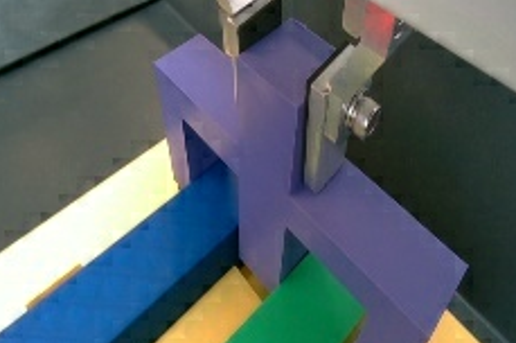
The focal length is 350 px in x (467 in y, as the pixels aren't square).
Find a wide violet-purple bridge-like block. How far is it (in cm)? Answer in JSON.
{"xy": [406, 278], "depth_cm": 12.7}
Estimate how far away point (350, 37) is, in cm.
28.2
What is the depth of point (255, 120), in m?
0.14
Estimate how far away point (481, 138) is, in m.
0.24
